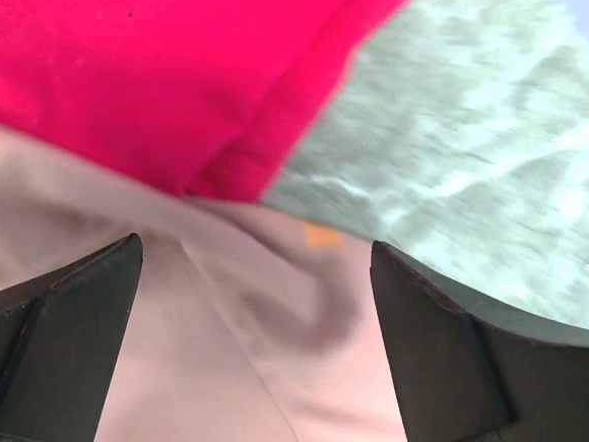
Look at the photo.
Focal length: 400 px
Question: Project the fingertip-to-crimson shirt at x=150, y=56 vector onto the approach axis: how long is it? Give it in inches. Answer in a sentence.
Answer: Ignoring sideways offset, the crimson shirt at x=150, y=56 is ahead of the fingertips along the gripper's axis by 1.9 inches.

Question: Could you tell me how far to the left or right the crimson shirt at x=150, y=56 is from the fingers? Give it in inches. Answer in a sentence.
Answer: The lateral offset of the crimson shirt at x=150, y=56 from the gripper fingertips is 1.5 inches to the left.

